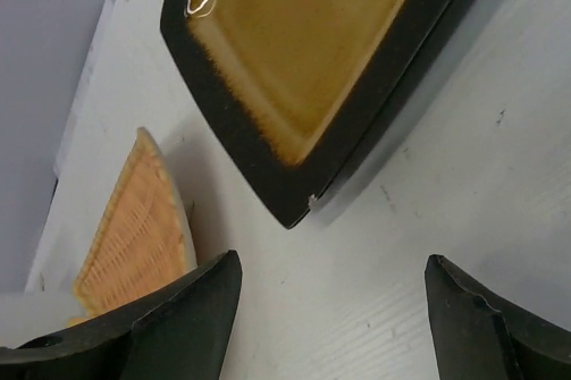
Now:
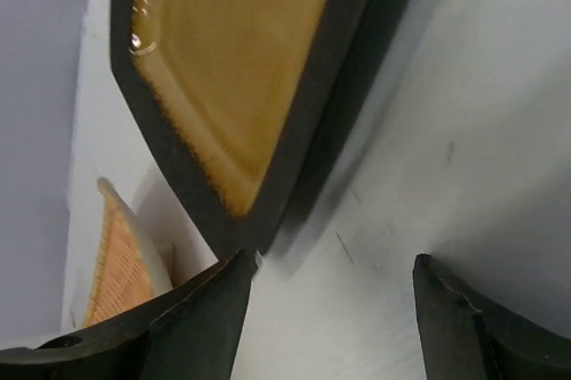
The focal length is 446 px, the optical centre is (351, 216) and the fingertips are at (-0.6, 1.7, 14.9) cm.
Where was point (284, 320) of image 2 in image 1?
[313, 266]
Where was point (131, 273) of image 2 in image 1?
[138, 230]
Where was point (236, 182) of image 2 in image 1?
[288, 137]
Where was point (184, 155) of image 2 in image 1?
[236, 112]
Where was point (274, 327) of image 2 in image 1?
[300, 273]
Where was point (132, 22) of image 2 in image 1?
out of view
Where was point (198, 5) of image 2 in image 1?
out of view
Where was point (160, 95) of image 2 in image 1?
[213, 57]
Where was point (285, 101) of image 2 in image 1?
[350, 68]
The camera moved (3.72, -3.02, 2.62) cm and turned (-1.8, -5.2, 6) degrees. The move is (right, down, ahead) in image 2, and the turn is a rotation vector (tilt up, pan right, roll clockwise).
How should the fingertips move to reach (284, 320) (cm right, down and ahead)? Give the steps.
Same point in image 1: (313, 266)
Lens distortion: small
Without the rotation = (313, 266) rotated by (1.8, 5.2, -6) degrees = (358, 253)
Parallax in x = 358 − 284 = 74 px
Pixels from centre = 358 − 351 = 7 px
Depth = (focal length × move right − pixels from centre × move ahead) / parallax = (446 × 3.72 − 7 × 2.62) / 74 = (1659.12 − 18.34) / 74 = 1640.78 / 74 = 22.2 cm
Right of the camera = (x − centre x) × depth / focal length = (284 − 351) × 22.2 / 446 = -3.3 cm
Down from the camera = (y − centre y) × depth / focal length = (320 − 216) × 22.2 / 446 = 5.2 cm
Offset = (right, down, depth) − fingertips = (-3.3, 5.2, 22.2) − (-0.6, 1.7, 14.9) = (-2.7, 3.5, 7.3) cm
If I closed now, would that point be between the fingertips? no
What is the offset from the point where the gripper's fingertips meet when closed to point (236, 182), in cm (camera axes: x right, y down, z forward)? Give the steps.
Same point in image 1: (288, 137)
Lens distortion: small
Without the rotation = (288, 137) rotated by (1.8, 5.2, -6) degrees = (320, 128)
Parallax in x = 320 − 236 = 84 px
Pixels from centre = 320 − 351 = -31 px
Depth = (focal length × move right − pixels from centre × move ahead) / parallax = (446 × 3.72 − (-31) × 2.62) / 84 = (1659.12 − (-81.22)) / 84 = 1740.34 / 84 = 20.7 cm
Right of the camera = (x − centre x) × depth / focal length = (236 − 351) × 20.7 / 446 = -5.3 cm
Down from the camera = (y − centre y) × depth / focal length = (182 − 216) × 20.7 / 446 = -1.6 cm
Offset = (right, down, depth) − fingertips = (-5.3, -1.6, 20.7) − (-0.6, 1.7, 14.9) = (-4.7, -3.3, 5.8) cm
If I closed now, would that point be between the fingertips? no
